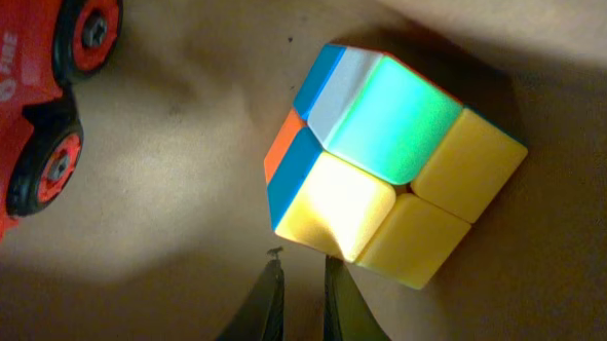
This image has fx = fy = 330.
To move the red toy truck farther from the middle of the picture, which way would it have to go, left or right?
[A] right [B] left
Answer: B
Tapping the red toy truck on its left side as the camera sees it: will that move the red toy truck away from the multicoloured cube at (378, 131)?
[A] no [B] yes
Answer: A
